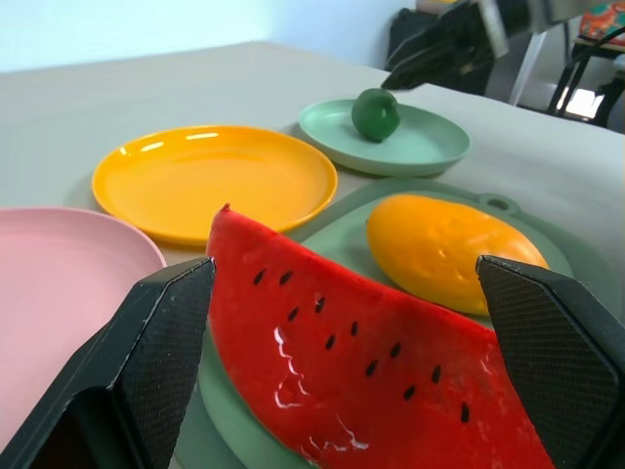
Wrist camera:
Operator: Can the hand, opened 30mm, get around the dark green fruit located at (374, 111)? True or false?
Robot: false
